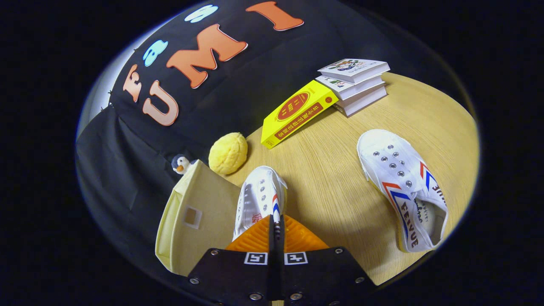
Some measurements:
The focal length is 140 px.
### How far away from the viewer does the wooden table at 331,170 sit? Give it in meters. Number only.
0.240

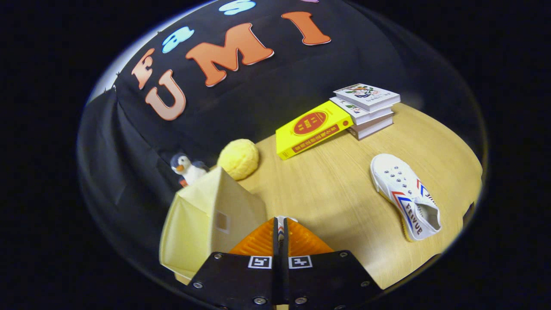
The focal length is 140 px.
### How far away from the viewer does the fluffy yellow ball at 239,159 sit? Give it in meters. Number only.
0.434

